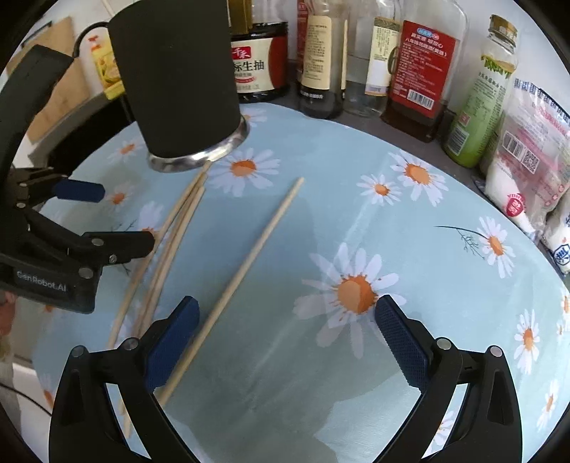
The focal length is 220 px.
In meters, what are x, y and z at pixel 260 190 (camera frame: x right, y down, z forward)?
(-0.018, -0.035, 0.162)

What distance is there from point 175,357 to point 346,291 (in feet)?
0.314

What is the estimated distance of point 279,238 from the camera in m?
0.139

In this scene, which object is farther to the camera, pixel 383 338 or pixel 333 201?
pixel 333 201

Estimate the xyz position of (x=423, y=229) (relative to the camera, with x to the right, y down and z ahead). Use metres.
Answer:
(0.104, -0.006, 0.141)

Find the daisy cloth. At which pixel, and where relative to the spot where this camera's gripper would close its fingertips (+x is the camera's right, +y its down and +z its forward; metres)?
[356, 199], offset (0.053, -0.065, 0.027)

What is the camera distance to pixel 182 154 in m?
0.177

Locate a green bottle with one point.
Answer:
(477,100)

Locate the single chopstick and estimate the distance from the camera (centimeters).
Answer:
[249, 263], 13.0 centimeters

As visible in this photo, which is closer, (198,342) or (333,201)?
(198,342)

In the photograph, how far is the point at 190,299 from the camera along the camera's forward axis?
0.102 metres

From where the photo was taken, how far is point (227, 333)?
0.352 ft

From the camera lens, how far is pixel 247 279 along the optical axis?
0.125 metres

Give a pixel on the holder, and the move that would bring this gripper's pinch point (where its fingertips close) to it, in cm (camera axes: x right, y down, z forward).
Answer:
(178, 82), offset (-8.3, -15.6, -0.6)

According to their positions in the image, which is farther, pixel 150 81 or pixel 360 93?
pixel 360 93

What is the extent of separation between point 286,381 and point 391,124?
28.4 cm

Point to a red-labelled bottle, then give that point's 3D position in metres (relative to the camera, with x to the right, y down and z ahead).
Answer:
[420, 71], at (0.145, -0.176, 0.148)

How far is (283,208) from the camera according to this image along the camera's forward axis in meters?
0.152

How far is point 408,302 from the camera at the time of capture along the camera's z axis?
0.113 metres

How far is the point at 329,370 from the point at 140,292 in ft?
0.407

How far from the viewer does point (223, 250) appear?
135 millimetres
